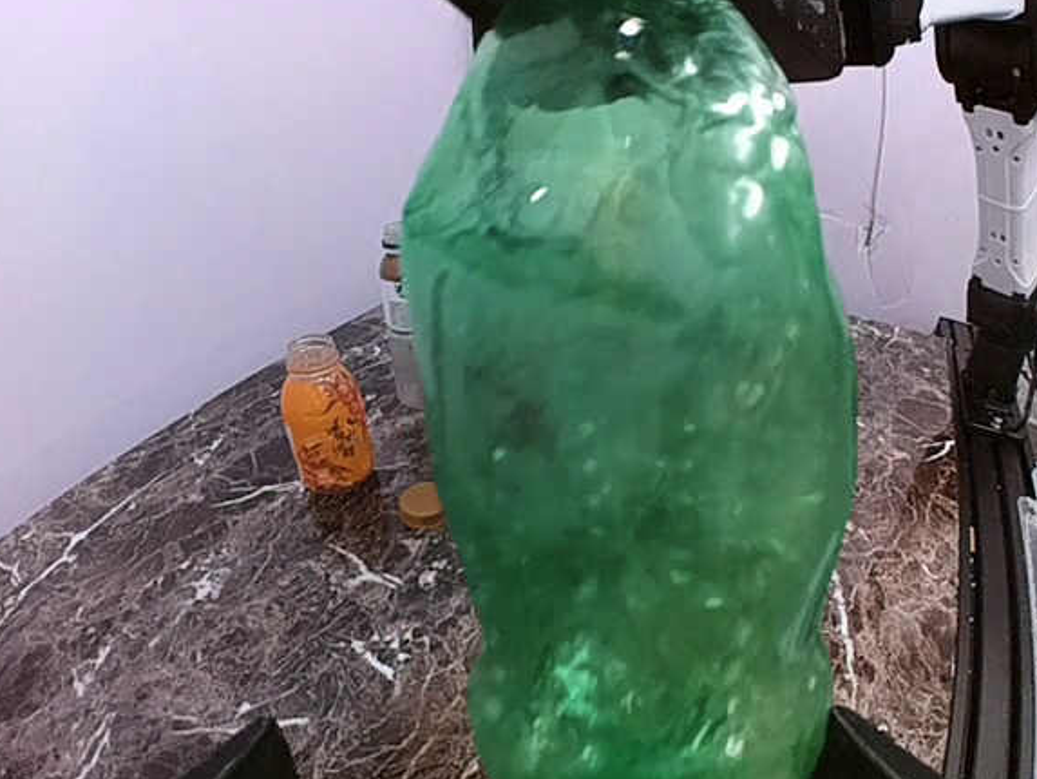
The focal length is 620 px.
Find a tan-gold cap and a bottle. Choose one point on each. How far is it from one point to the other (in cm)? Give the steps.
Tan-gold cap: at (422, 513), depth ≈ 43.1 cm
Bottle: at (323, 406), depth ≈ 42.6 cm
Gap in the image plane ≈ 10.4 cm
Depth gap = 43.1 - 42.6 = 0.5 cm
Straight-line distance = √(gap in the image plane² + depth gap²) = √(10.4² + 0.5²) = 10.4 cm
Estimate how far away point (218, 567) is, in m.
0.396
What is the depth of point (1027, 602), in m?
0.321
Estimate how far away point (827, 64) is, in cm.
10.4
